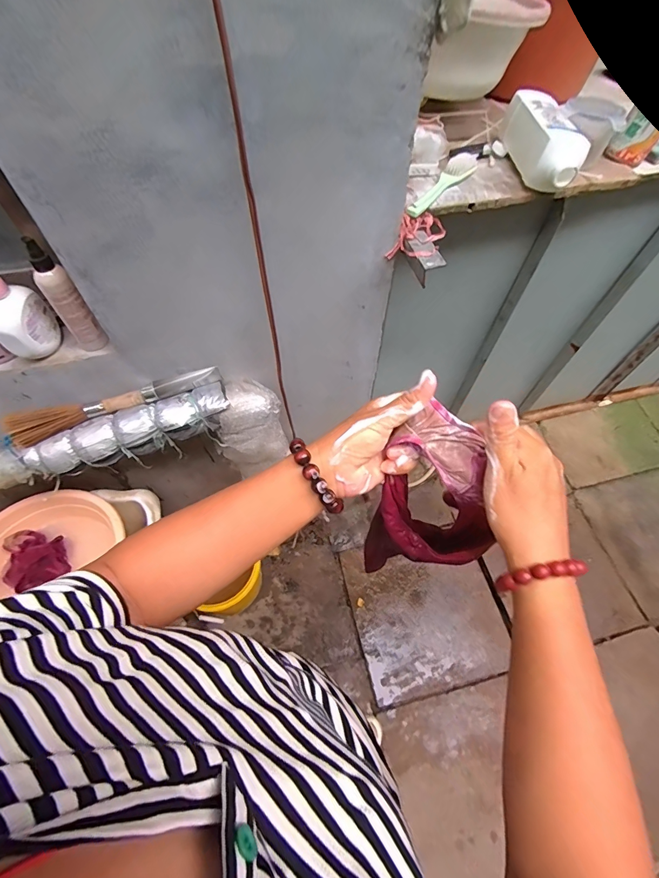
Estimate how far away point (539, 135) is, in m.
0.652
